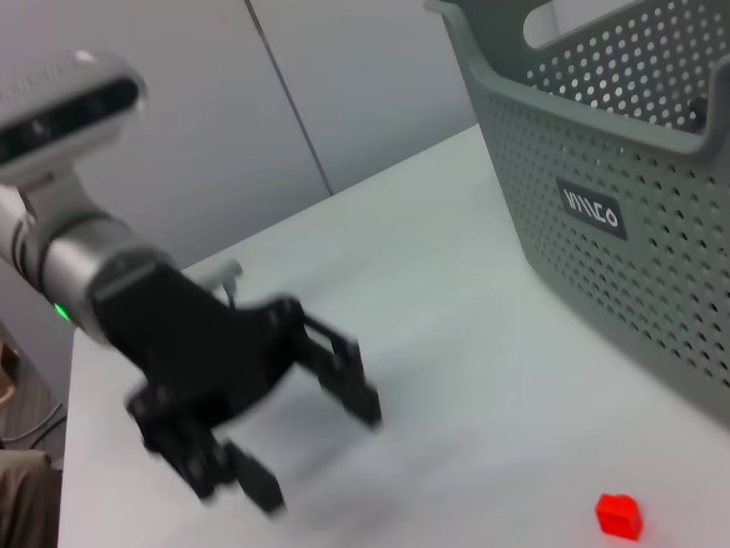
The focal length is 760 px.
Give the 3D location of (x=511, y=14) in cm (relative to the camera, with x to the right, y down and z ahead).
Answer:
(9.7, -17.3, 50.5)

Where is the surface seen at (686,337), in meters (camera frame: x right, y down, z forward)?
(0.147, 0.029, 0.346)

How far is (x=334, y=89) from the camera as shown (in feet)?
2.776

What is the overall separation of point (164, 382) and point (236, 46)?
20.97 inches

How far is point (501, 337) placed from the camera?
491 millimetres

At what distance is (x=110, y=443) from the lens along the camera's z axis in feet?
1.859

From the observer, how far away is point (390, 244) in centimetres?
66.8

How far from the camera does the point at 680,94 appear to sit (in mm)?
562

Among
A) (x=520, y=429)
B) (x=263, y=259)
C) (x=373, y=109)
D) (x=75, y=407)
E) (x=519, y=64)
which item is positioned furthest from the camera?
(x=373, y=109)

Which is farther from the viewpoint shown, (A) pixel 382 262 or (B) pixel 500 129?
(A) pixel 382 262

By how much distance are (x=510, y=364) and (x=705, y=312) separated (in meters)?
0.159

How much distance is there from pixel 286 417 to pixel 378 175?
377 millimetres

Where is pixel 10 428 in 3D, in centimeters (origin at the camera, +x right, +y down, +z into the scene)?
(-104.6, 45.7, 229.3)

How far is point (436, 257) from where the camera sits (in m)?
0.615

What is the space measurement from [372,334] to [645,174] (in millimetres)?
280

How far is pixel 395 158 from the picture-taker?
2.939 ft

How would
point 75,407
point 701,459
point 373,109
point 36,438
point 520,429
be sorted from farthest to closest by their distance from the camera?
point 36,438, point 373,109, point 75,407, point 520,429, point 701,459

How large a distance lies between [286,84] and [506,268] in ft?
1.283

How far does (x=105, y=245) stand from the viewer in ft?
1.305

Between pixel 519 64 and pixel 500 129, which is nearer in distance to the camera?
pixel 500 129

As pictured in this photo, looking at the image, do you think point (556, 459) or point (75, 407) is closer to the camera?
point (556, 459)

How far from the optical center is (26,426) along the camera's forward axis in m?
2.266

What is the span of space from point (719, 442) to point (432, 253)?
304 millimetres
